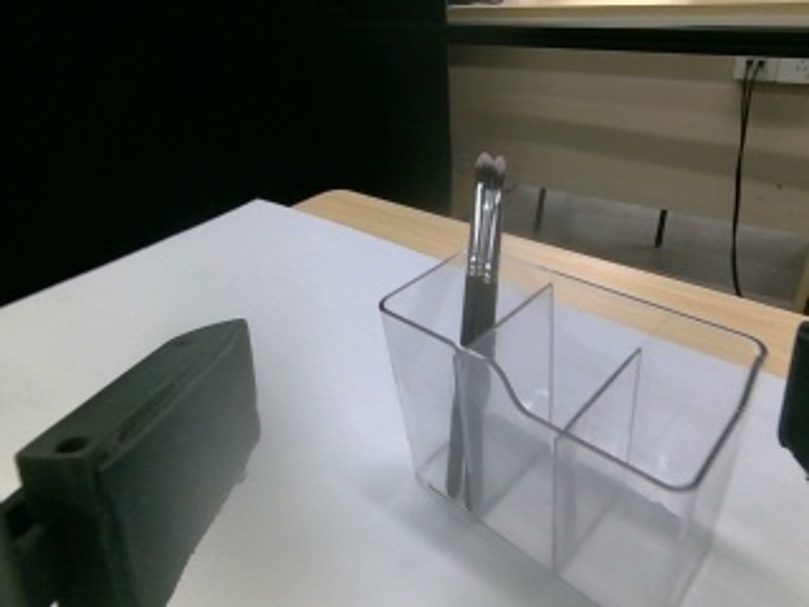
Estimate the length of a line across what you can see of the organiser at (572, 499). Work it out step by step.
True span ≈ 10.8 cm
Edge pixels: (508, 536), (590, 284)
Apparent span = √((590 - 508)² + (536 - 284)²) = 265 px
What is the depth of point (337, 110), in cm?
116.1
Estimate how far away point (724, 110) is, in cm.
125.3
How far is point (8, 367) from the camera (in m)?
0.37
